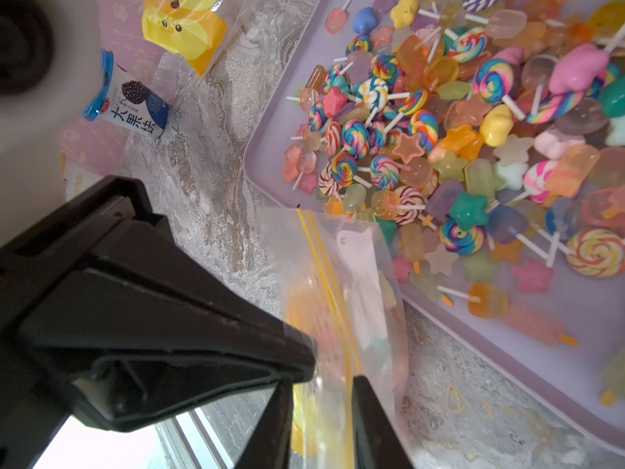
[request] Vertically, in the gripper's view, how far is the ziploc bag seen at (187, 26) from the jaws' center line? In m, please. Digits only. Count up as positive.
[reply] 0.161
[request] Work out how far the gripper fingertips are from the lilac tray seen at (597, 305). In m, please. Digits only.
[reply] 0.170
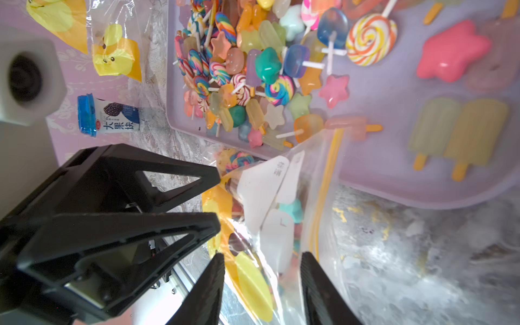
[request] Vertically, in the gripper's view, how far is the lilac tray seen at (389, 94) from the jaws' center line? In m, please. Digits only. Use signs: + is up.
[reply] 0.072
